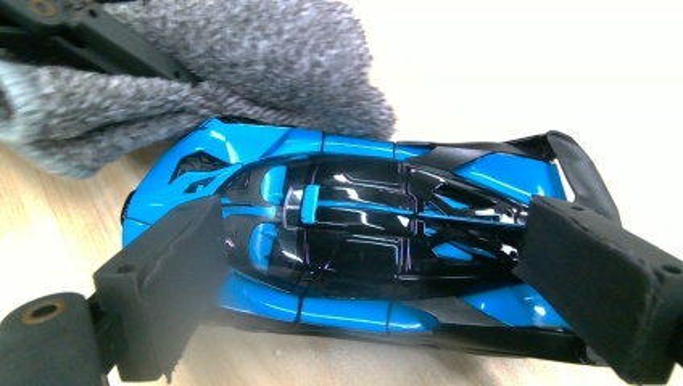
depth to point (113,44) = 10 cm
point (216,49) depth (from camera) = 11 cm
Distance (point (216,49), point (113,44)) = 3 cm
